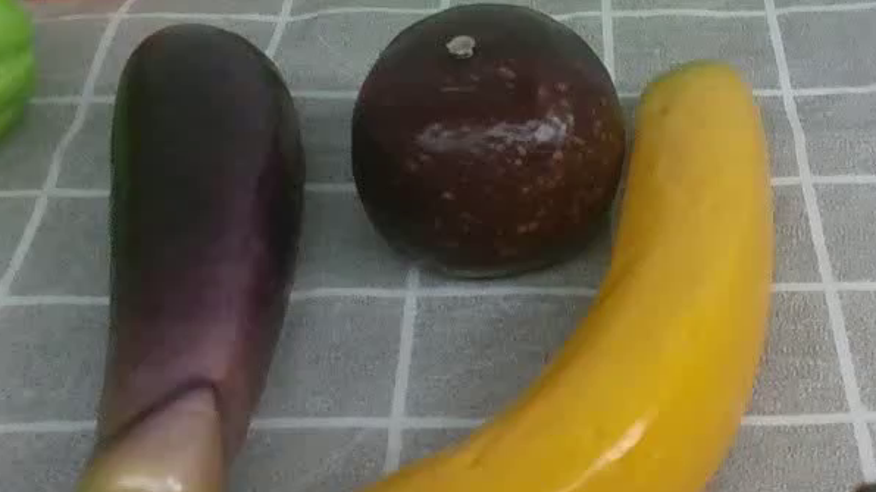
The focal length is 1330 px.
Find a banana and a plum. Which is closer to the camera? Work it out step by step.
Banana: pixel (566, 426), depth: about 23.7 cm
Plum: pixel (487, 141), depth: about 29.7 cm
Compare the depths: 23.7 < 29.7
Answer: banana
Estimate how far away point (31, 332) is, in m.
0.321
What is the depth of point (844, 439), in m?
0.289
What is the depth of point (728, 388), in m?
0.257
